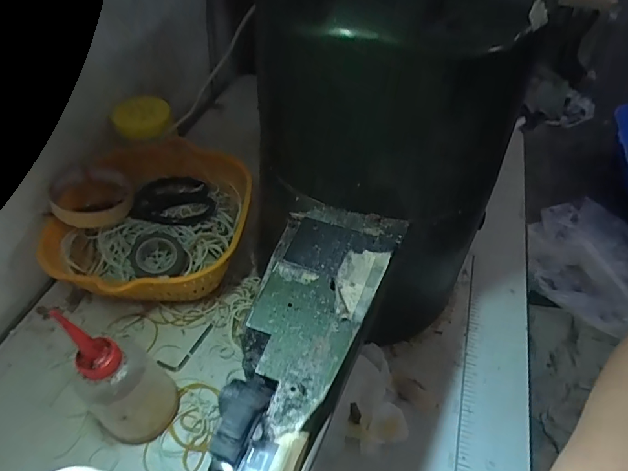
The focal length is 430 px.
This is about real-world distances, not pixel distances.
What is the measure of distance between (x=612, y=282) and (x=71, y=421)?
1.467m

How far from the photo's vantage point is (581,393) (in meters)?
1.176

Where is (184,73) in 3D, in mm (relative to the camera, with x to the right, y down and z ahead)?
(-201, -251, 671)

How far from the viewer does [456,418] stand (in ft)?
1.332

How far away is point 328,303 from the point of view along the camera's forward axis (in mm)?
274

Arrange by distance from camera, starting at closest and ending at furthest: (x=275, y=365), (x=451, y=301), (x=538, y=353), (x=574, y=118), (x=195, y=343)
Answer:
(x=275, y=365)
(x=195, y=343)
(x=451, y=301)
(x=538, y=353)
(x=574, y=118)

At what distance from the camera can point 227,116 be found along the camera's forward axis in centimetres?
72.7

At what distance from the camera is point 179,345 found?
449 millimetres

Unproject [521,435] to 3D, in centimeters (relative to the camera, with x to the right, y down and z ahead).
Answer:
(19.2, 18.6, 40.2)

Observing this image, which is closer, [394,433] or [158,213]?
[394,433]

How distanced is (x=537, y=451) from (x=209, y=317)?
103.2 centimetres

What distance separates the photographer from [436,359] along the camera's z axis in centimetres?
45.1

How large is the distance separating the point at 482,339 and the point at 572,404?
0.922m

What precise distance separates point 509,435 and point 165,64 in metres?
0.627

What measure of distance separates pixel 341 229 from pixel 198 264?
0.704 ft

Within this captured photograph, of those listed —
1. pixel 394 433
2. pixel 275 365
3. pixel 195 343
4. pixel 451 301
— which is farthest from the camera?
pixel 451 301

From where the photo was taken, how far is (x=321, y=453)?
0.381 metres

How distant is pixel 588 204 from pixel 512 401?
137.5 cm

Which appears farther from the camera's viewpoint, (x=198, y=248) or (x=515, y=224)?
(x=515, y=224)

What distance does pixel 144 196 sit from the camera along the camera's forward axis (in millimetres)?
507

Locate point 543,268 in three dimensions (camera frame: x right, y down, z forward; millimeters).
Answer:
(732, 104, 1381)

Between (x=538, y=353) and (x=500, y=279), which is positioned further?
(x=538, y=353)

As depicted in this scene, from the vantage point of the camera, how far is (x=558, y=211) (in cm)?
150.3
